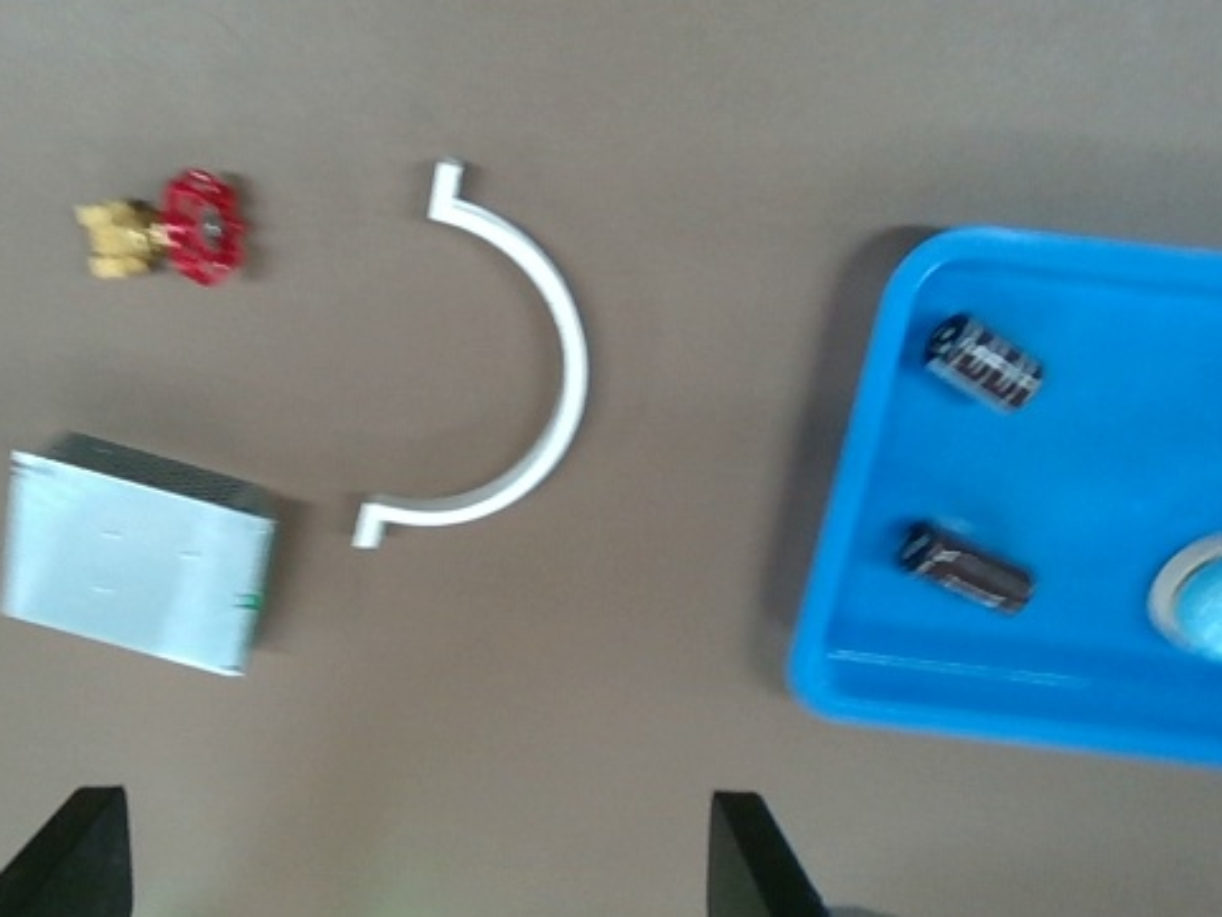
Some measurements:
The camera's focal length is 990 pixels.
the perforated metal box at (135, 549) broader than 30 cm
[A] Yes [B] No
B
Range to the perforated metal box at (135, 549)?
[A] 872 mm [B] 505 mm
B
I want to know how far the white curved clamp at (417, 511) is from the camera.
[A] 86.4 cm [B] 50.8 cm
B
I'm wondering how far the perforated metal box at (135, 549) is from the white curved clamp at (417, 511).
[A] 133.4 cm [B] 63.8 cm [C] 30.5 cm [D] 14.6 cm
D
